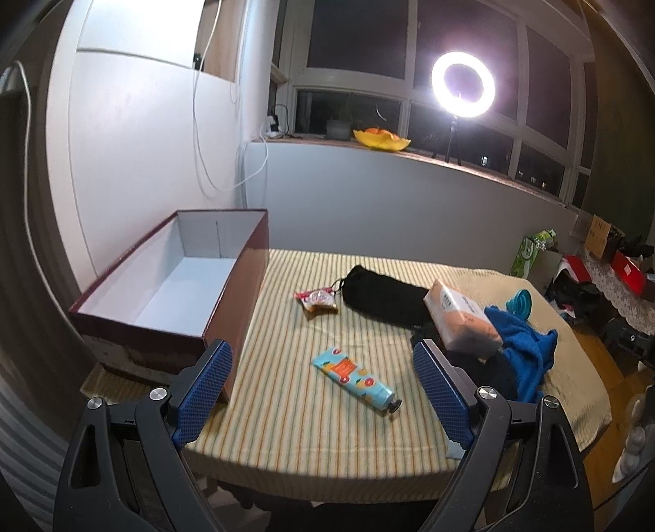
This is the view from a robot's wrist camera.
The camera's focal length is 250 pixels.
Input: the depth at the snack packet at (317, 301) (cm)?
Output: It's roughly 35.9cm from the lens.
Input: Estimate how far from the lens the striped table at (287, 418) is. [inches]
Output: I'd say 8.5in.
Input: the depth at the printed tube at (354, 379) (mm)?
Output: 251mm or so.
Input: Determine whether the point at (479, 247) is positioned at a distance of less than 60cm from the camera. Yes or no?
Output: No
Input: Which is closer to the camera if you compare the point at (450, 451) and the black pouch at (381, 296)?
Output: the point at (450, 451)
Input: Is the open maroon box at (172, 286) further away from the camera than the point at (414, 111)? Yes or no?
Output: No
